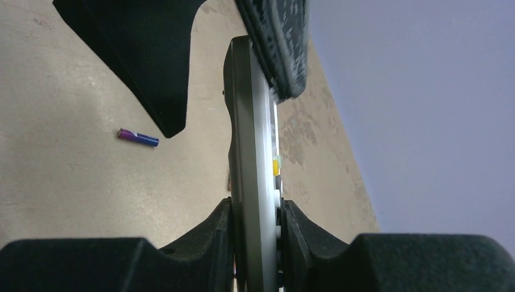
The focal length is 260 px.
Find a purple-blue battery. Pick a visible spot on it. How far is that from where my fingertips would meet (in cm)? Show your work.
Where the fingertips would meet: at (258, 196), depth ~ 14.8 cm
Purple-blue battery: at (127, 135), depth ~ 28.3 cm
Ahead = object depth - fingertip depth = 28.3 - 14.8 = 13.5 cm
Right of the fingertips ~ -14.3 cm
Down from the fingertips ~ -4.2 cm
Total distance = sqrt(ahead**2 + right**2 + down**2) = sqrt(13.5**2 + (-14.3)**2 + (-4.2)**2) = 20.1 cm
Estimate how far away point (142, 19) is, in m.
0.127
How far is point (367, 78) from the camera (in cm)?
70.3
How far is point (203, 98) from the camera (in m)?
0.385
